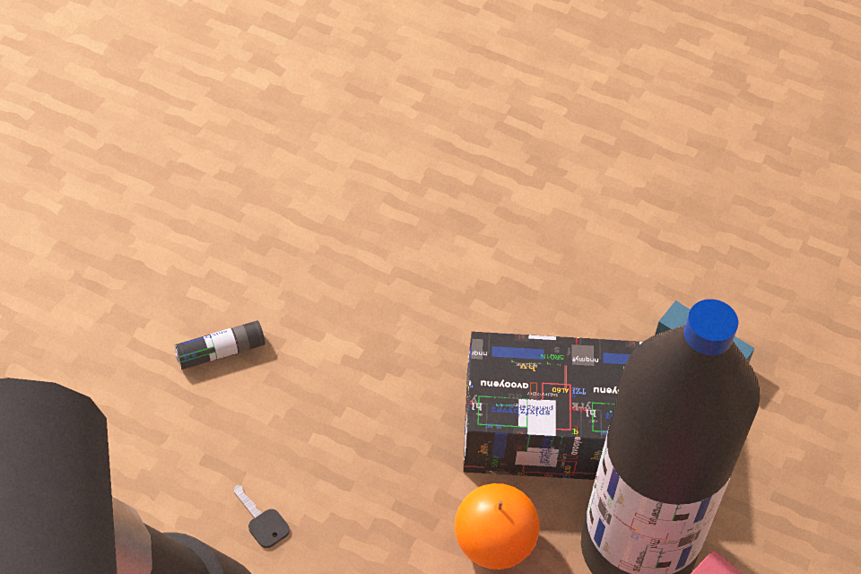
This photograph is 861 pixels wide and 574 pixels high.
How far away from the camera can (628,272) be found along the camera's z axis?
1.35 meters

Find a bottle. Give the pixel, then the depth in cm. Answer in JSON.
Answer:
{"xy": [671, 447], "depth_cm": 99.9}

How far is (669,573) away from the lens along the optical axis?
3.784 ft

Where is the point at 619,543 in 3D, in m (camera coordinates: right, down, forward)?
(0.133, 0.181, 1.129)

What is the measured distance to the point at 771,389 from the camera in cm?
129.3

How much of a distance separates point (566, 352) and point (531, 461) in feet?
0.29

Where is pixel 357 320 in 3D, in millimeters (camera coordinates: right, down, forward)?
(-60, 28, 1316)

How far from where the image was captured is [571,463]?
4.002 ft

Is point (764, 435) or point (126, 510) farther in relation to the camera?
point (764, 435)

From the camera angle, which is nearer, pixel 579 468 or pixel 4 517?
pixel 4 517

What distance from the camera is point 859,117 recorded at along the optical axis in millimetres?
1461

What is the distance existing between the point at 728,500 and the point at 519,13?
1.742 feet

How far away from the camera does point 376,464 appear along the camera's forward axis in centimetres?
124.2

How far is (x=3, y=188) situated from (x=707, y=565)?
700mm

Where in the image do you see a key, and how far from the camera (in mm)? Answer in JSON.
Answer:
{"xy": [264, 522], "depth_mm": 1207}

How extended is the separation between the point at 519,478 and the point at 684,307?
7.89 inches

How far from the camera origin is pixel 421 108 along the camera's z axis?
144.9 cm

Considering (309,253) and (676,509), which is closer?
(676,509)

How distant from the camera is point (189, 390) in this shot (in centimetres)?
127.3
